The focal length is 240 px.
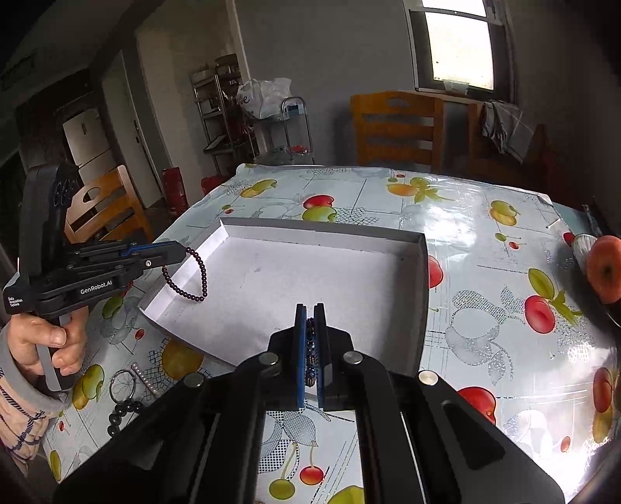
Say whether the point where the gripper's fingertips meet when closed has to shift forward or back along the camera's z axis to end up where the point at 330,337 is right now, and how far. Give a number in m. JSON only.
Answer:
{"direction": "back", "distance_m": 0.035}

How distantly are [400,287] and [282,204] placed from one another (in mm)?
264

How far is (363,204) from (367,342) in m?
0.248

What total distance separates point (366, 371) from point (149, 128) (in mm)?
2593

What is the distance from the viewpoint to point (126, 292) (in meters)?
0.306

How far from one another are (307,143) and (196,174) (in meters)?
1.545

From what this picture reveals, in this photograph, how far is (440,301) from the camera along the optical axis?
0.219 metres

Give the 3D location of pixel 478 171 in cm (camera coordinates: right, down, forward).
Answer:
(75.1, -36.2, 80.6)

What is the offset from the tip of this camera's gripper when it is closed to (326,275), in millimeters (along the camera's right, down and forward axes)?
(20, -12, 141)

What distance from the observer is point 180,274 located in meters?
0.291

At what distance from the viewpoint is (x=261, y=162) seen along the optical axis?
1301mm

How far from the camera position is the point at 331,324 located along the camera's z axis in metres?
0.221

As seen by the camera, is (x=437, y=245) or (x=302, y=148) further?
(x=302, y=148)

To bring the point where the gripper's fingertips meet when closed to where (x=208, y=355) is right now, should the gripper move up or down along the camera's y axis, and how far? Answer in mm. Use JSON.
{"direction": "down", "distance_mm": 52}

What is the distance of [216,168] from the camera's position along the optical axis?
7.995 ft

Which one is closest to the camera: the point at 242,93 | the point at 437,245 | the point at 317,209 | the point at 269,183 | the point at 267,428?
the point at 267,428

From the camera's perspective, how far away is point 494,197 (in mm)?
344

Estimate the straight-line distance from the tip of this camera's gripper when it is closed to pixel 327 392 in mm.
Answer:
62

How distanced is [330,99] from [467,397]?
1.299 meters

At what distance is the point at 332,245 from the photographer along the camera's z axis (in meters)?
0.302

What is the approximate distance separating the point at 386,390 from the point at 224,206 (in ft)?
1.537

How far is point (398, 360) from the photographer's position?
179mm

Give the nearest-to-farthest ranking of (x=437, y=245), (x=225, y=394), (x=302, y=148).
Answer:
1. (x=225, y=394)
2. (x=437, y=245)
3. (x=302, y=148)

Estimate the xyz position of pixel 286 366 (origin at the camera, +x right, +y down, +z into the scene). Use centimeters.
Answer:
(-0.7, 4.0, 7.8)

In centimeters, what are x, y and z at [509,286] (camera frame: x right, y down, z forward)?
(24.0, 3.8, 20.6)

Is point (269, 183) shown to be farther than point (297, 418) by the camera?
Yes

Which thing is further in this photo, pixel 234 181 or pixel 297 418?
pixel 234 181
